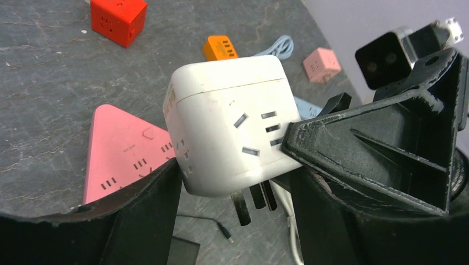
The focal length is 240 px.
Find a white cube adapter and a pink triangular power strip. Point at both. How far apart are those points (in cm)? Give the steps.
White cube adapter: pixel (230, 110), depth ≈ 10.1 cm
Pink triangular power strip: pixel (131, 146), depth ≈ 30.1 cm
Gap across the image ≈ 13.4 cm
Depth gap = 30.1 - 10.1 = 20.0 cm
Distance = √(gap across the image² + depth gap²) = √(13.4² + 20.0²) = 24.1 cm
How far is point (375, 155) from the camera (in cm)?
11.8
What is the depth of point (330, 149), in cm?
10.9
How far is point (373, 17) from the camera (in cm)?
64.3
